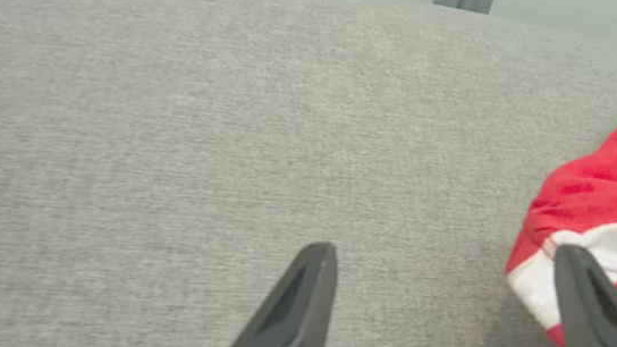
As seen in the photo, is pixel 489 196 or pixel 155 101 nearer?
pixel 489 196

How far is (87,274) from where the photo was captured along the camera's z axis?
180mm

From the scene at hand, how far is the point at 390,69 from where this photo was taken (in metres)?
0.293

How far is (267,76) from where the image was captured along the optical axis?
0.900 ft

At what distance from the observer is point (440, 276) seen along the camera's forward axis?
0.619 feet

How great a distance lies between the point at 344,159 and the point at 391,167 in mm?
20

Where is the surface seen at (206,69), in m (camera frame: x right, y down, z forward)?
(-0.044, -0.047, 0.273)

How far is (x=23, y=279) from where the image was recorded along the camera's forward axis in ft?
0.584

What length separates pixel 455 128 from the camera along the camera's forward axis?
25.7cm

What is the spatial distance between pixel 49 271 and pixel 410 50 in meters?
0.217

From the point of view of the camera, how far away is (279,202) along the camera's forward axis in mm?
210

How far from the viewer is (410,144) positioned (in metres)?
0.244

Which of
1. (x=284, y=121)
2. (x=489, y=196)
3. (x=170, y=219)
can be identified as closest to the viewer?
(x=170, y=219)

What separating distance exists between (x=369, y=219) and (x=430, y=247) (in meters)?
0.025

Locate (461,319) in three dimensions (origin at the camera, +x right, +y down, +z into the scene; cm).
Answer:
(5.1, 4.8, 17.6)

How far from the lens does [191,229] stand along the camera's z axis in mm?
197

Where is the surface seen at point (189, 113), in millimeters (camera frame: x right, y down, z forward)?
(-46, -24, 245)

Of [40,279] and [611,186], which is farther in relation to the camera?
[40,279]

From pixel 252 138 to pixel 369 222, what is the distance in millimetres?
62

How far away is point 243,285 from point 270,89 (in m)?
0.112

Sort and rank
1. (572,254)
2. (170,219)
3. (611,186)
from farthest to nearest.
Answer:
(170,219) > (611,186) > (572,254)

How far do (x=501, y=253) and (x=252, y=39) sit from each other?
173mm

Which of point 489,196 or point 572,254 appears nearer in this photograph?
point 572,254
